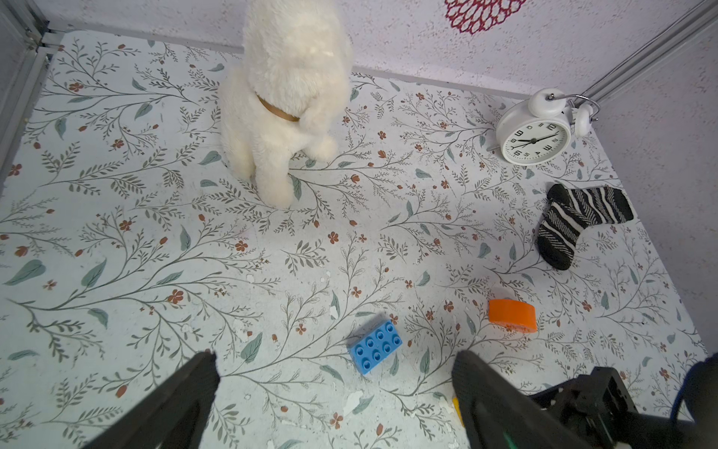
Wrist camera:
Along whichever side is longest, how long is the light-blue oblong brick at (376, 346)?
67 millimetres

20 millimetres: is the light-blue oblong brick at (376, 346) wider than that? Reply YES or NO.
YES

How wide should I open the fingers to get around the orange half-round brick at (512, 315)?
41 millimetres

